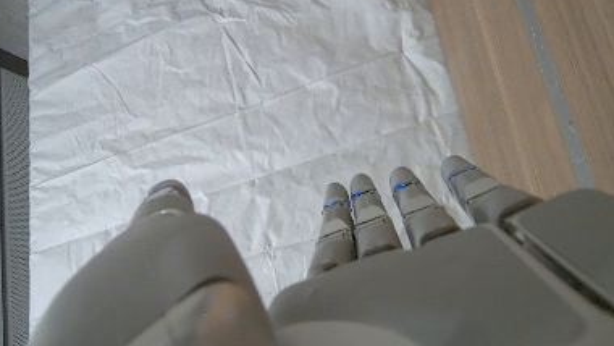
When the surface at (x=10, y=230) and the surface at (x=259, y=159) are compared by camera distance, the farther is the surface at (x=10, y=230).
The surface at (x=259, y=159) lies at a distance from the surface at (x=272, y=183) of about 46 mm.
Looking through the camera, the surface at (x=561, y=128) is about 303 mm away.
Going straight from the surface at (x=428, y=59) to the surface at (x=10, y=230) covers 1566 mm.
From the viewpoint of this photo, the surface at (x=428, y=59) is 586 mm away.
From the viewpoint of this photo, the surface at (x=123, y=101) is 687 mm away.
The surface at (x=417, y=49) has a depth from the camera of 589 mm.
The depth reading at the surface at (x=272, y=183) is 605 mm.
